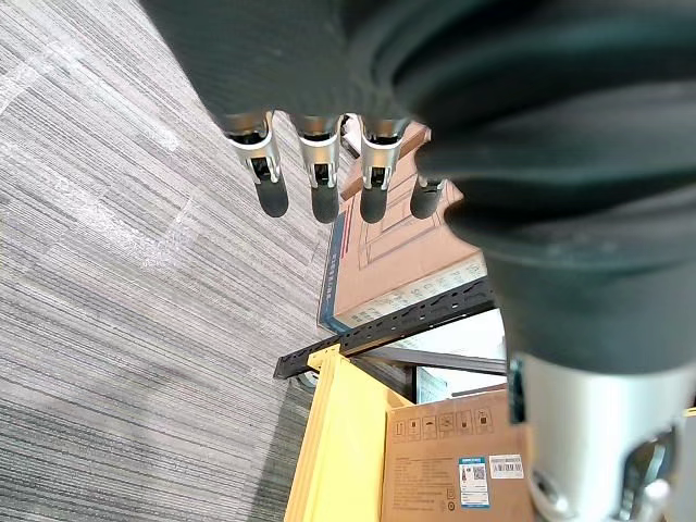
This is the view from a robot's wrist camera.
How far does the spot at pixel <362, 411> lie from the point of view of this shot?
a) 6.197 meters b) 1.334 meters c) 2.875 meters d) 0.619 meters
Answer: d
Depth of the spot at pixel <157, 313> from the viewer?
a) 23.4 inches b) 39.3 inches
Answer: a
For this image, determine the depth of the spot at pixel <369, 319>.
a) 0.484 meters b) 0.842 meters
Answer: b
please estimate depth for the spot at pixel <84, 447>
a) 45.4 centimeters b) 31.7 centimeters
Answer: a
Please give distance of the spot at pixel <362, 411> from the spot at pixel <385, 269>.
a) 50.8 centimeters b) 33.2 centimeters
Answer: b
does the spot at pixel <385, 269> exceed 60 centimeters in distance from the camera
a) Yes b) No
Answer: a
